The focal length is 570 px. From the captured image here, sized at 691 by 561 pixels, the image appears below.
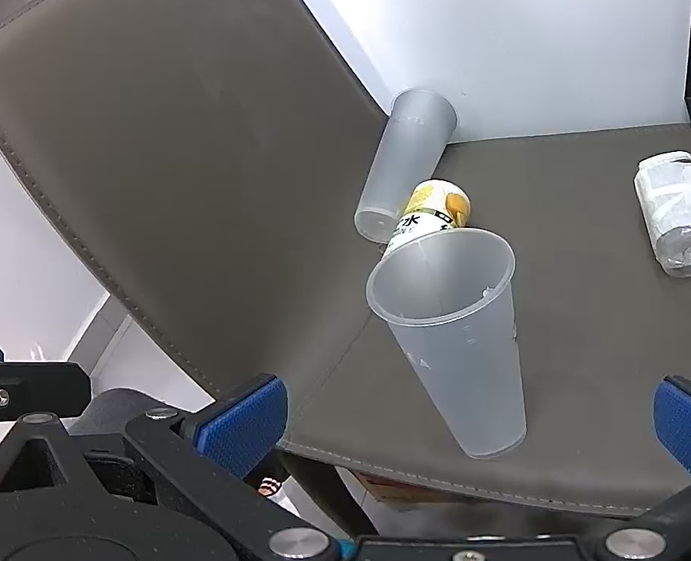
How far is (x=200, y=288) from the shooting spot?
1.590 ft

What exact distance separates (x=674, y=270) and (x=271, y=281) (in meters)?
0.363

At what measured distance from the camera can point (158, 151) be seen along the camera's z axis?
467mm

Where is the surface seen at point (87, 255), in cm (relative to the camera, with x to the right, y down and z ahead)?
(-20.2, -1.7, 41.4)

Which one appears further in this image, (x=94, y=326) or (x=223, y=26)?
(x=94, y=326)

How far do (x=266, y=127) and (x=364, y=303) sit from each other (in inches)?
7.92

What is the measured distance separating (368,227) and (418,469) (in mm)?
274

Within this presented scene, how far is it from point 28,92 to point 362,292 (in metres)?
0.367

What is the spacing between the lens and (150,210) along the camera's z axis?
1.501 feet

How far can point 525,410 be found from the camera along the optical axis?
41.5 cm

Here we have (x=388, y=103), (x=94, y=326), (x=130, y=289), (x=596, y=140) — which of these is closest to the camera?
(x=130, y=289)

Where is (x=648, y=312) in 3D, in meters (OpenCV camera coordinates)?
(0.247, 0.029, 0.425)

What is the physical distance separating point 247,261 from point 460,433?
0.251 metres

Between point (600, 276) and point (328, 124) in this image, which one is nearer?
point (600, 276)

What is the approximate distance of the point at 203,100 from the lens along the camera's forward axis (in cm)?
50.6

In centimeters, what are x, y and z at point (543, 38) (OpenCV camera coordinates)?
(21.5, -27.5, 57.9)

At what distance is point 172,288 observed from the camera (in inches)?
18.28

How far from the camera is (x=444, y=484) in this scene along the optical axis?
402 mm

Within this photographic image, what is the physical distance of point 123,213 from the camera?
43.9 cm

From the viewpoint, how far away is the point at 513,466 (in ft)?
1.271

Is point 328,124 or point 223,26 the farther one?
point 328,124

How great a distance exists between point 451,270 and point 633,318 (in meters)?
0.180

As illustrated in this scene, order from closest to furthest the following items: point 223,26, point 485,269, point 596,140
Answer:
1. point 485,269
2. point 223,26
3. point 596,140
